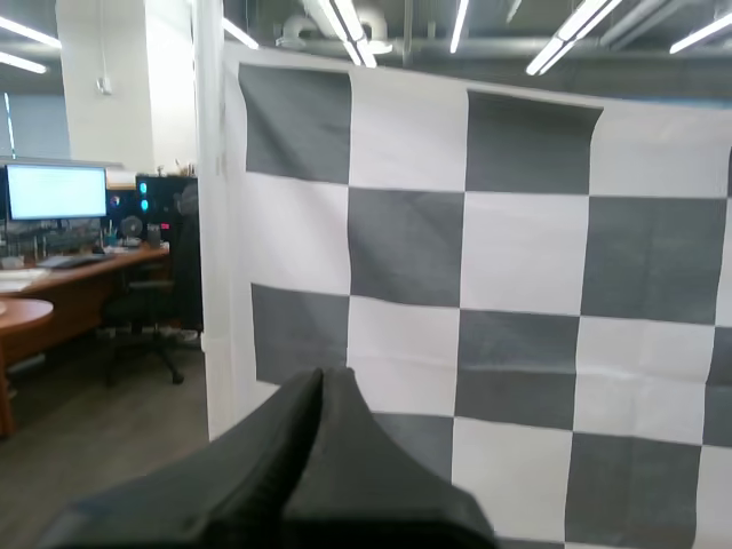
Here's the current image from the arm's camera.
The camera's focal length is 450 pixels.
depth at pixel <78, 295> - 11 feet
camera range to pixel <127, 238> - 12 feet
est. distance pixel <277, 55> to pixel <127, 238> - 12 feet
